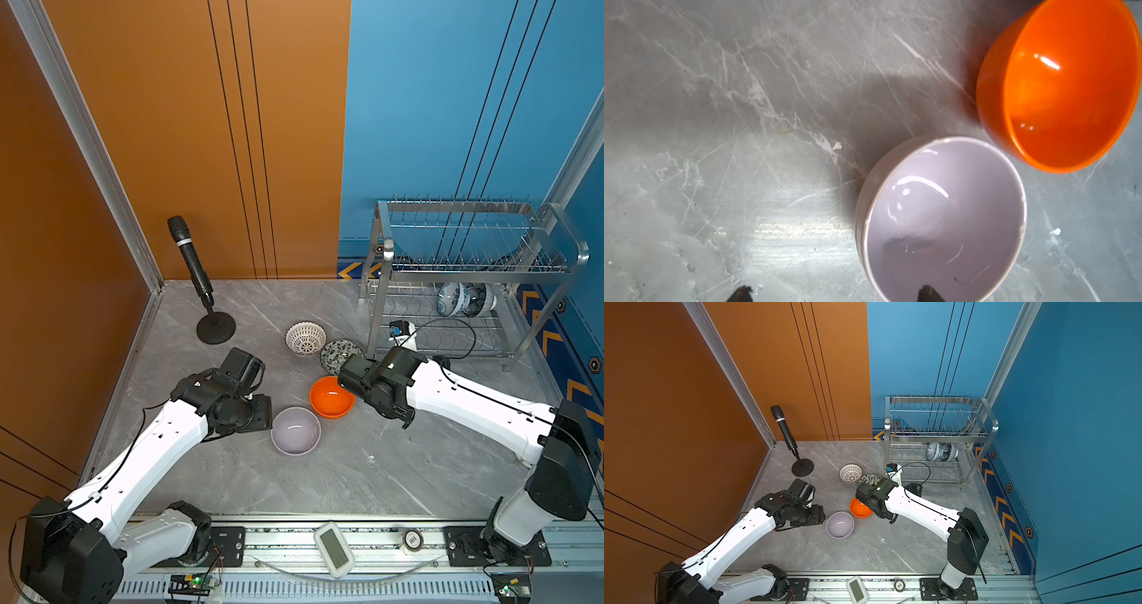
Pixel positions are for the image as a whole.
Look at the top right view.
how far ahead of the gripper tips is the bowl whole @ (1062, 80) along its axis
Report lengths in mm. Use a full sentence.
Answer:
The gripper's remaining advance to be level with the bowl whole @ (1062, 80) is 141 mm.
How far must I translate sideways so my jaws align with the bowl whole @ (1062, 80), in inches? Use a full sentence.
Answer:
Seen from the wrist camera, the bowl whole @ (1062, 80) is offset from the fingertips by 7.0 in to the right.
